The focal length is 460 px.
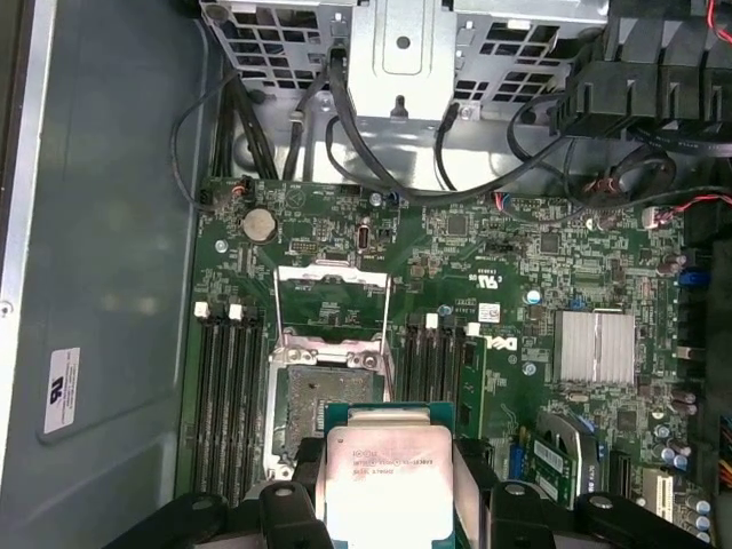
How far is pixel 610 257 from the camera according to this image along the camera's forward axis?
0.281 m

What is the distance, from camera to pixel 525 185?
29.5 centimetres

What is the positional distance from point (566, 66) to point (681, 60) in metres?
0.053

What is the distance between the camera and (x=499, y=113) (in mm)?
303

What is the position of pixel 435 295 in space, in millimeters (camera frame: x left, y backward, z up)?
(-44, -280, -10)

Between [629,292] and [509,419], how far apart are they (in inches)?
4.27

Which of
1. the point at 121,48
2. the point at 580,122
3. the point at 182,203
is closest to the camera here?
the point at 121,48

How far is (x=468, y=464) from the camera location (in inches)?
5.21

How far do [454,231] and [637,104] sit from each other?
115 millimetres

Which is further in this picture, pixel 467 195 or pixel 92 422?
pixel 467 195

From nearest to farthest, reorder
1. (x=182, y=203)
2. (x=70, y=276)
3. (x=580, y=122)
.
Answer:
(x=70, y=276) → (x=580, y=122) → (x=182, y=203)

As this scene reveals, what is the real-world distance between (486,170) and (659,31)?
11.5 cm

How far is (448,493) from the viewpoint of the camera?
0.153 meters

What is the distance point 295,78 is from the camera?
0.925ft

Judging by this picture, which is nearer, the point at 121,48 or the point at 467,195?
the point at 121,48

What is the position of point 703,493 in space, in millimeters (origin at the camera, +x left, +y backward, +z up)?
(-201, -265, -126)

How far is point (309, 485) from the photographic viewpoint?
0.120 meters

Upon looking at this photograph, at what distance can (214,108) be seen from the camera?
300mm

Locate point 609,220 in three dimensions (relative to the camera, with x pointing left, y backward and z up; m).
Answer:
(-0.153, -0.280, 0.037)

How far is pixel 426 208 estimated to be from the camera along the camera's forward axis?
28.4 cm

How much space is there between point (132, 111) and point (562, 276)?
25.1 cm

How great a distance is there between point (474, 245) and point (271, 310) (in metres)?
0.132

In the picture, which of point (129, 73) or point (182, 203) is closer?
point (129, 73)
